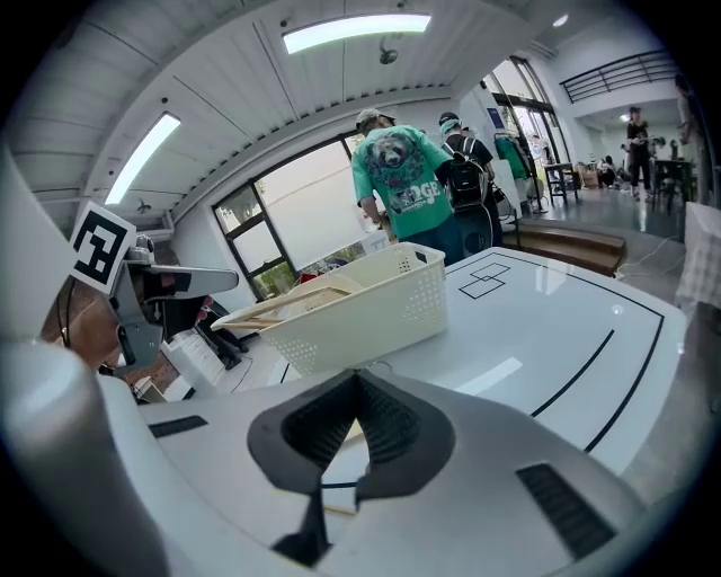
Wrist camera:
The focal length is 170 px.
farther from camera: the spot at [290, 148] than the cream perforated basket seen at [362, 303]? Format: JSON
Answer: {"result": true}
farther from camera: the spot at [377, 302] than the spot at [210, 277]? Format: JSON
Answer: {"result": true}
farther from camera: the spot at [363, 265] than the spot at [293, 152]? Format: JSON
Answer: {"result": false}
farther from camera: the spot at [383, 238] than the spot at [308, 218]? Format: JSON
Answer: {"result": false}
